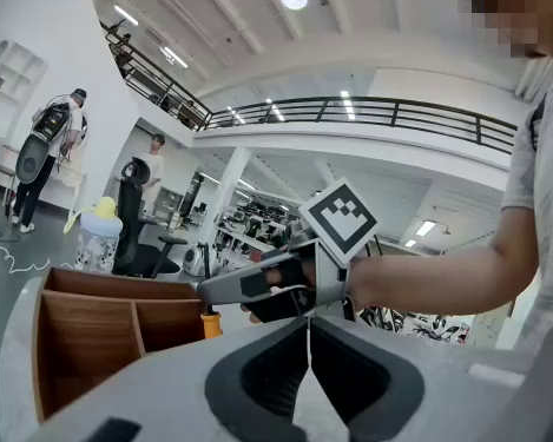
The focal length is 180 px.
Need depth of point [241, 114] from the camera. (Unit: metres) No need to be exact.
4.3 meters.
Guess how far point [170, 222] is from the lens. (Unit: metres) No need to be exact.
5.6 meters.
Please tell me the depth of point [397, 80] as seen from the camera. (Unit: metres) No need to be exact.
2.3 meters.
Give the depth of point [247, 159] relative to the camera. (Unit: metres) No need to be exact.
3.7 meters.
